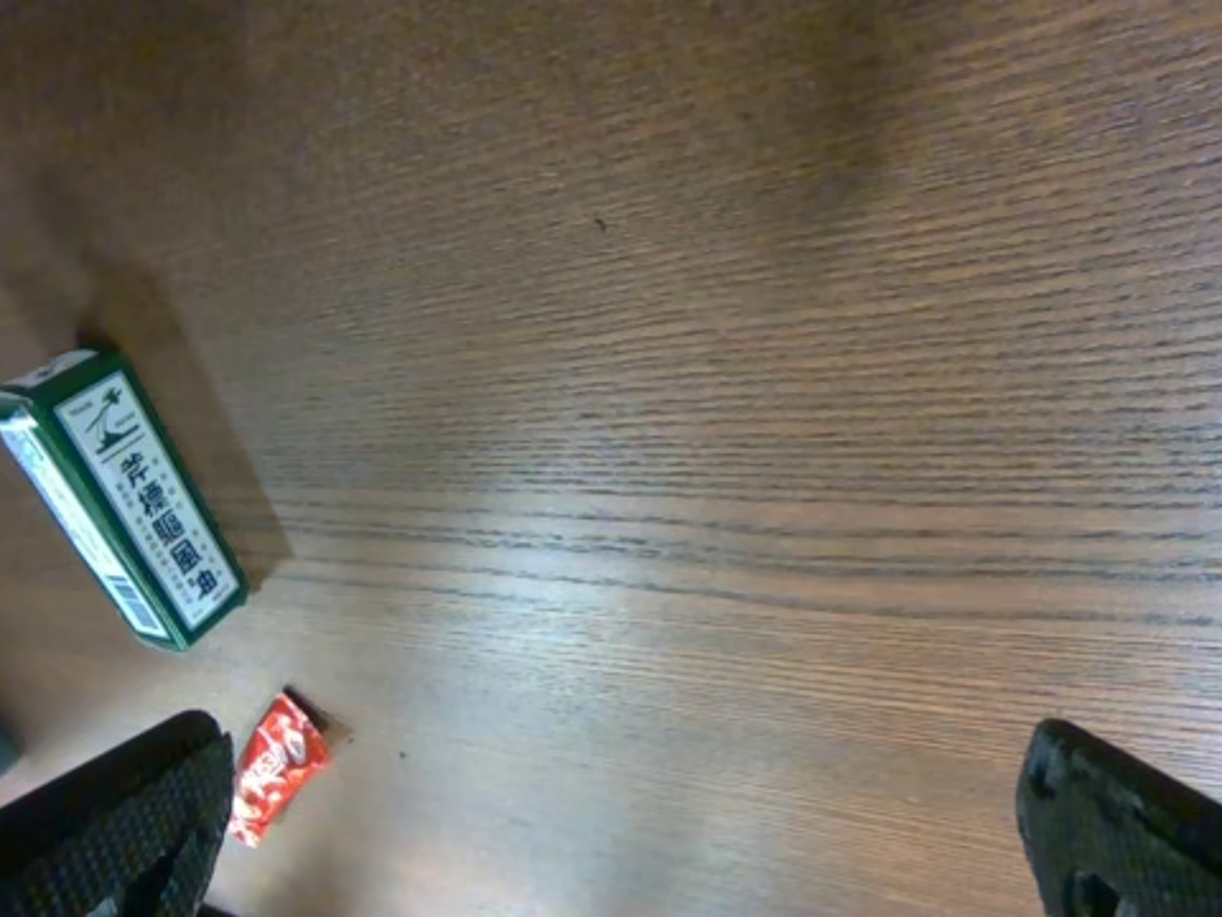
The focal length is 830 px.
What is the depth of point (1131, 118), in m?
0.110
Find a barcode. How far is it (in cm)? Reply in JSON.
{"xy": [128, 594], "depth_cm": 26.6}
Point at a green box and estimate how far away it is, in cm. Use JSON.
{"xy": [72, 416], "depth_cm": 23.6}
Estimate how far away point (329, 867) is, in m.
0.415
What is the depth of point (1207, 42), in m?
0.102
